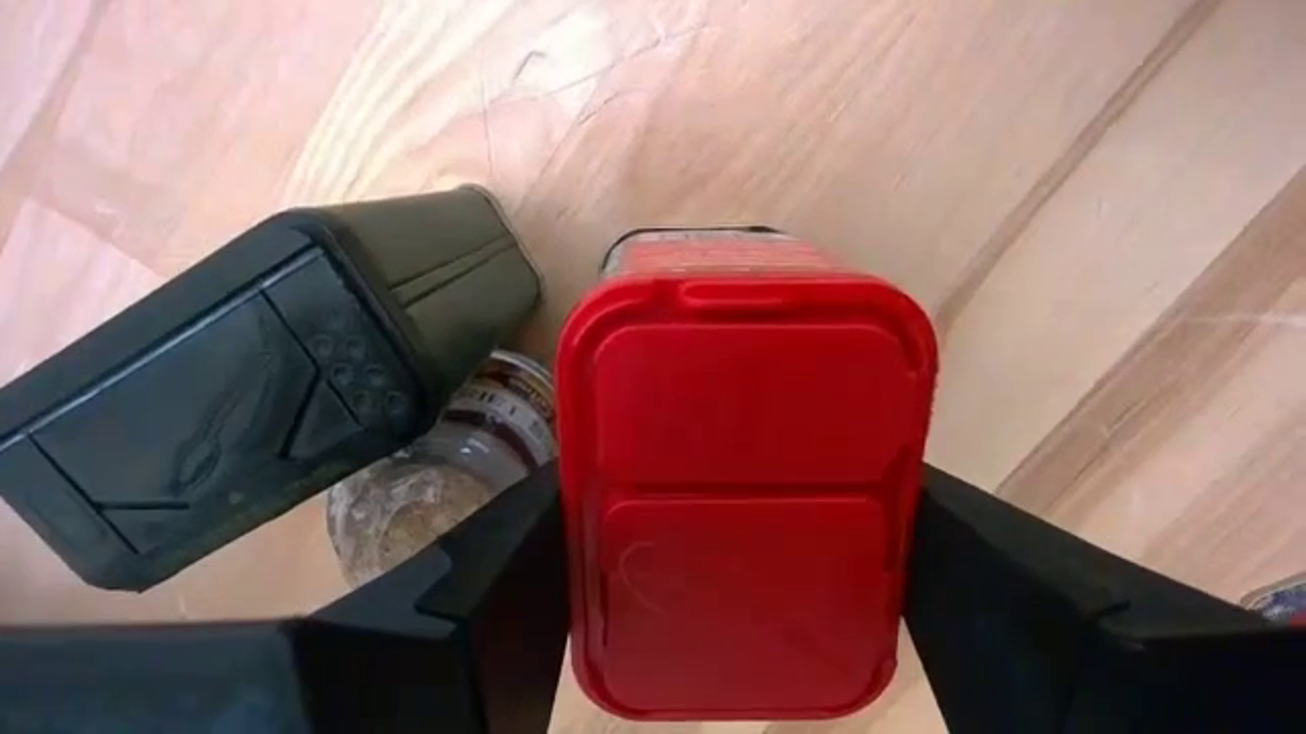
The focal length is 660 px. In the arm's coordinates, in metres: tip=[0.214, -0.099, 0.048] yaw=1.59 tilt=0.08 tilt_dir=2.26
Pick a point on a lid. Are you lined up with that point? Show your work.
Lid: pixel (582, 571)
Spot straight below the gripper: (719, 489)
Offset right in the picture ≈ -0.022 m
Offset up in the picture ≈ 0.000 m
Picture right, in the arm's axes = (cos(yaw), sin(yaw)) = (cos(1.59), sin(1.59)) = (-0.019, 1.000)
Picture up, in the arm's axes = (-sin(yaw), cos(yaw)) = (-1.000, -0.019)
Move = offset right * picture right + offset up * picture up = -0.022 * (-0.019, 1.000) + 0.000 * (-1.000, -0.019) = (0.000, -0.022) m
Target = tip + move = (0.214, -0.099) + (0.000, -0.022) = (0.214, -0.121) m
Length of the move = sqrt(0.000^2 + (-0.022)^2) = 0.022 m
Lined up (within 0.02 m)? 0.022 >= 0.02, so no
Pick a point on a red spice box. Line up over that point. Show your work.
Red spice box: pixel (745, 469)
Spot straight below the gripper: (719, 489)
Offset right in the picture ≈ -0.001 m
Offset up in the picture ≈ 0.015 m
Picture right, in the arm's axes = (cos(yaw), sin(yaw)) = (cos(1.59), sin(1.59)) = (-0.019, 1.000)
Picture up, in the arm's axes = (-sin(yaw), cos(yaw)) = (-1.000, -0.019)
Move = offset right * picture right + offset up * picture up = -0.001 * (-0.019, 1.000) + 0.015 * (-1.000, -0.019) = (-0.015, -0.001) m
Target = tip + move = (0.214, -0.099) + (-0.015, -0.001) = (0.199, -0.100) m
Length of the move = sqrt((-0.015)^2 + (-0.001)^2) = 0.015 m
Already lined up (within 0.02 m)? 0.015 < 0.02, so yes
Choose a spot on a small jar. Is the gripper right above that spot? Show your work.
Small jar: pixel (460, 459)
Spot straight below the gripper: (719, 489)
Offset right in the picture ≈ -0.044 m
Offset up in the picture ≈ 0.004 m
Picture right, in the arm's axes = (cos(yaw), sin(yaw)) = (cos(1.59), sin(1.59)) = (-0.019, 1.000)
Picture up, in the arm's axes = (-sin(yaw), cos(yaw)) = (-1.000, -0.019)
Move = offset right * picture right + offset up * picture up = -0.044 * (-0.019, 1.000) + 0.004 * (-1.000, -0.019) = (-0.003, -0.044) m
Target = tip + move = (0.214, -0.099) + (-0.003, -0.044) = (0.211, -0.143) m
Length of the move = sqrt((-0.003)^2 + (-0.044)^2) = 0.044 m
Lined up (within 0.02 m)? 0.044 >= 0.02, so no
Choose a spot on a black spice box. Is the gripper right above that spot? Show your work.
Black spice box: pixel (243, 388)
Spot straight below the gripper: (719, 489)
Offset right in the picture ≈ -0.061 m
Offset up in the picture ≈ 0.026 m
Picture right, in the arm's axes = (cos(yaw), sin(yaw)) = (cos(1.59), sin(1.59)) = (-0.019, 1.000)
Picture up, in the arm's axes = (-sin(yaw), cos(yaw)) = (-1.000, -0.019)
Move = offset right * picture right + offset up * picture up = -0.061 * (-0.019, 1.000) + 0.026 * (-1.000, -0.019) = (-0.025, -0.061) m
Target = tip + move = (0.214, -0.099) + (-0.025, -0.061) = (0.189, -0.160) m
Length of the move = sqrt((-0.025)^2 + (-0.061)^2) = 0.066 m
Lined up (within 0.02 m)? 0.066 >= 0.02, so no
